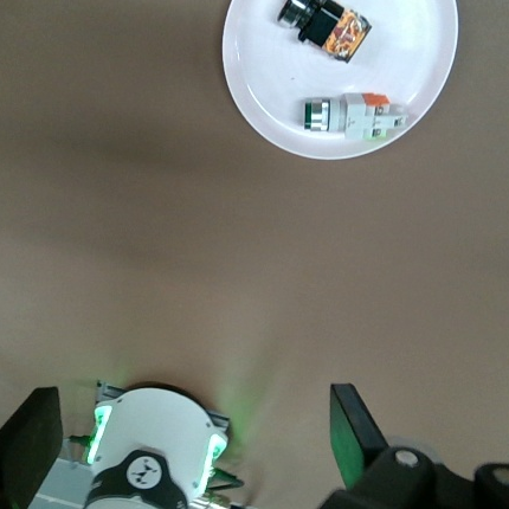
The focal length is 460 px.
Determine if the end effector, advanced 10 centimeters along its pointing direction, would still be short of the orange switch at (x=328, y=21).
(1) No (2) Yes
(2)

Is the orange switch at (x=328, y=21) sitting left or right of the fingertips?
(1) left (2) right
(2)

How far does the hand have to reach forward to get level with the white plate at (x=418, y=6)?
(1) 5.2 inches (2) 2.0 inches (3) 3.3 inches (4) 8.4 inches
(4)

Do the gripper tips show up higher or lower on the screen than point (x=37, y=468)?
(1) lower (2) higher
(2)

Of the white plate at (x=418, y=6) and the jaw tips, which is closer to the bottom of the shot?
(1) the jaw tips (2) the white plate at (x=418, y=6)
(1)

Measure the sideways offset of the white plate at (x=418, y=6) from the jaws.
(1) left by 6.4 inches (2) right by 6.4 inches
(2)

